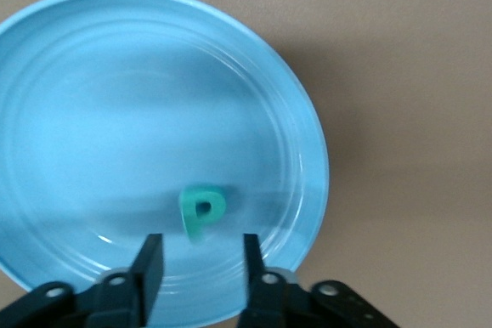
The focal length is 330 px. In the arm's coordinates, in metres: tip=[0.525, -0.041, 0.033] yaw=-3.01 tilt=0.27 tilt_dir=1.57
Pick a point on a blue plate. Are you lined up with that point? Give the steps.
Blue plate: at (110, 98)
Going straight down, the gripper lands at: (206, 216)
Gap right in the picture: about -0.050 m
Gap up in the picture: about 0.069 m
Picture right, in the arm's axes = (cos(yaw), sin(yaw)) = (cos(-3.01), sin(-3.01)) = (-0.991, -0.131)
Picture up, in the arm's axes = (-sin(yaw), cos(yaw)) = (0.131, -0.991)
Move = gap right * picture right + gap up * picture up = -0.050 * (-0.991, -0.131) + 0.069 * (0.131, -0.991) = (0.059, -0.062) m
Target = tip + move = (0.525, -0.041) + (0.059, -0.062) = (0.584, -0.103) m
Distance to move = sqrt(0.059^2 + (-0.062)^2) = 0.086 m
Lined up (within 0.02 m)? 0.086 >= 0.02, so no
